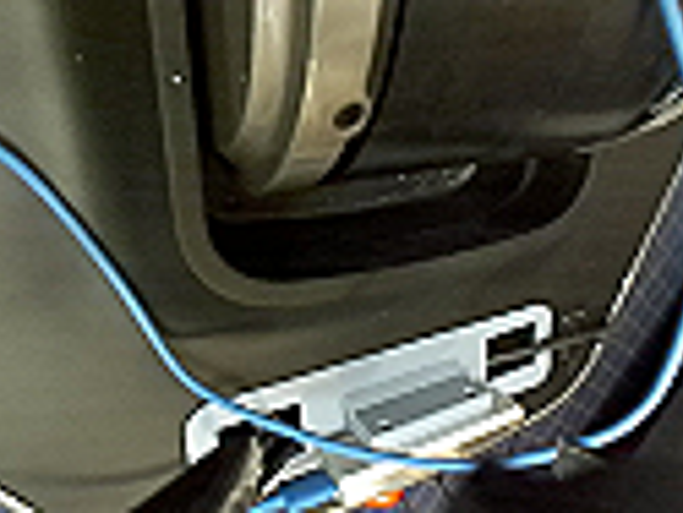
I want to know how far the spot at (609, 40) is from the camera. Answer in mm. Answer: The photo places the spot at (609, 40) at a depth of 144 millimetres.
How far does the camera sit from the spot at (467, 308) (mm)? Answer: In this image, the depth of the spot at (467, 308) is roughly 265 millimetres.
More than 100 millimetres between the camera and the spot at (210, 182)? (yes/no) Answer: Yes.
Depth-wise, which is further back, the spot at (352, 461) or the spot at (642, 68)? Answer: Measured from the camera, the farther of the spot at (352, 461) and the spot at (642, 68) is the spot at (352, 461).
